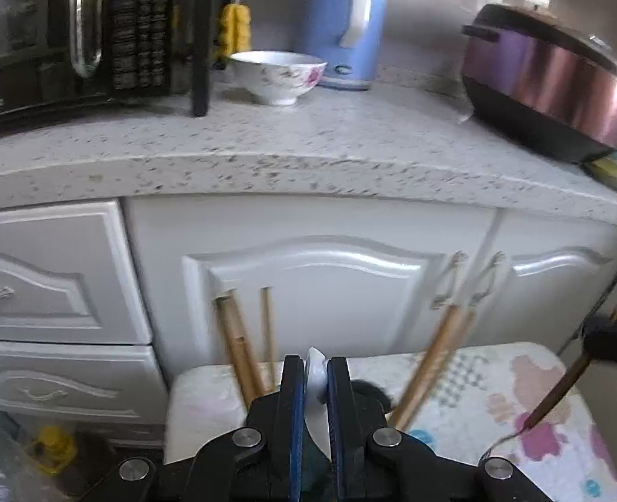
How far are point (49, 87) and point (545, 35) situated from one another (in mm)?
666

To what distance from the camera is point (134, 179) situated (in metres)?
0.30

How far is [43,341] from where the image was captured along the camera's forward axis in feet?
1.32

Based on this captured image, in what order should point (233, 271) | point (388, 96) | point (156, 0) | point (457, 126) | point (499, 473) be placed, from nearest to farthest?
point (499, 473)
point (156, 0)
point (233, 271)
point (457, 126)
point (388, 96)

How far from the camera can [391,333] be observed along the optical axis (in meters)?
0.54

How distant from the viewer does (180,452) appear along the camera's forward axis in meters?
0.32

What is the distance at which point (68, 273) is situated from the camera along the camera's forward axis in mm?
344

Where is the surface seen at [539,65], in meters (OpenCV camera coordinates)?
(0.346, -0.293, 0.418)

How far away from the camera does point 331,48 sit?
1.737 ft

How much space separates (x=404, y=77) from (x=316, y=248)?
53.7 centimetres

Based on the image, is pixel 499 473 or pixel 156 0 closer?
pixel 499 473

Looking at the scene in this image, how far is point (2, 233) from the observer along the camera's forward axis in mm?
293

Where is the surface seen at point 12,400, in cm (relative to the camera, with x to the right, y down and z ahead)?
(-54.4, 25.6, 45.4)

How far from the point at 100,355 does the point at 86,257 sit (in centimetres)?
16.3

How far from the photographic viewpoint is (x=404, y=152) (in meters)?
0.36

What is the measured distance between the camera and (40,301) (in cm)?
35.7

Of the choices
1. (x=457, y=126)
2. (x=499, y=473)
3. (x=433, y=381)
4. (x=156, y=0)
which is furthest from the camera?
(x=457, y=126)

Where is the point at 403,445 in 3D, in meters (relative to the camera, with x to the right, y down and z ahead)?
(0.022, 0.044, 0.073)

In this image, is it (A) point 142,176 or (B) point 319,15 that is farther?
(B) point 319,15

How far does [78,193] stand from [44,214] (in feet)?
0.17

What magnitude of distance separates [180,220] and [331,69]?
37.3cm

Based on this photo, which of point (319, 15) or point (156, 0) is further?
point (319, 15)

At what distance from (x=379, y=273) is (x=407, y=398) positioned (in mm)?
229
